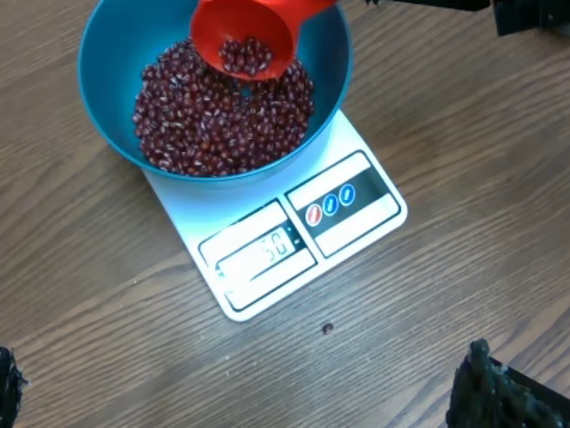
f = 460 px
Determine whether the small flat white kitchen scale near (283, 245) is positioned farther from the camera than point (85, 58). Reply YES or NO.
YES
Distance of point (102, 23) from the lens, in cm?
28.2 centimeters
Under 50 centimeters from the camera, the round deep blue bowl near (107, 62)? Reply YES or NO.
YES
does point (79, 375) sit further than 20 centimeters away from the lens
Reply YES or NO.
YES
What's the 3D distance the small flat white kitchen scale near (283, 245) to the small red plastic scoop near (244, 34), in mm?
143 millimeters
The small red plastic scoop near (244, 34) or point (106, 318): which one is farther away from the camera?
point (106, 318)
